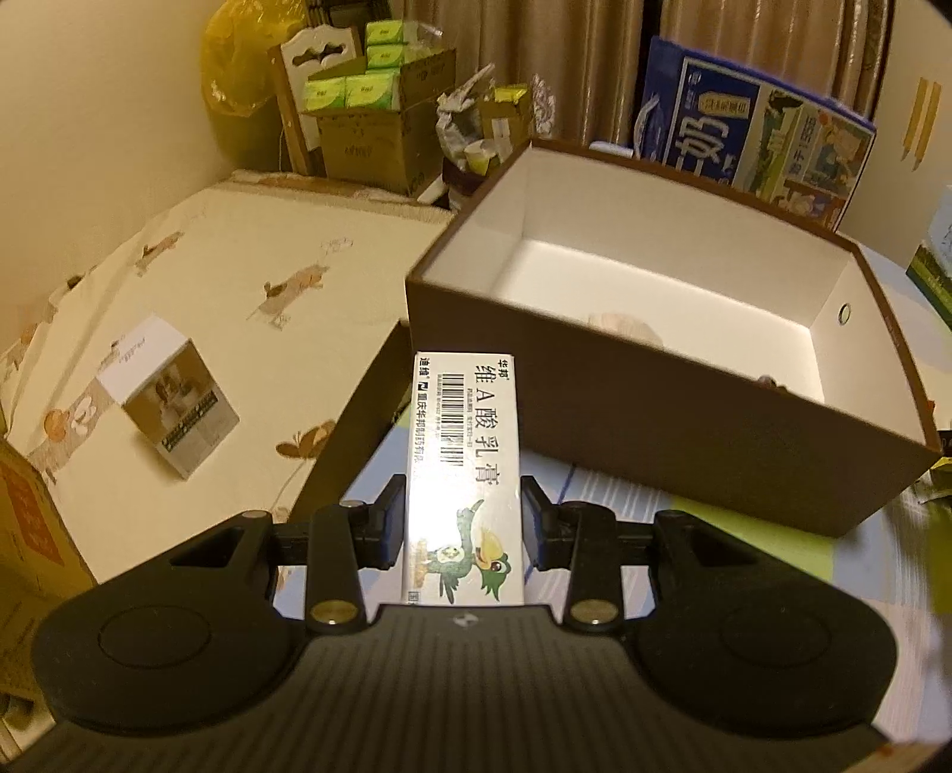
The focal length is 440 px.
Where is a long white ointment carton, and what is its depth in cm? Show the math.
Position in the image: (463, 452)
Endpoints: (407, 478), (520, 478)
Apparent size = 520 − 407 = 113 px
Actual size ≈ 3.6 cm
Distance = focal length × actual size ÷ apparent size = 440 × 3.6 ÷ 113 = 14.0 cm
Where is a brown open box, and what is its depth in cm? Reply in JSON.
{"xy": [685, 440], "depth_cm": 22.1}
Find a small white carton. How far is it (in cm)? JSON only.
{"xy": [173, 399], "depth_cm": 49.8}
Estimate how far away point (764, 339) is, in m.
0.358
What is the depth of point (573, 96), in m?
1.359
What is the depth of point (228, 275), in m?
0.888
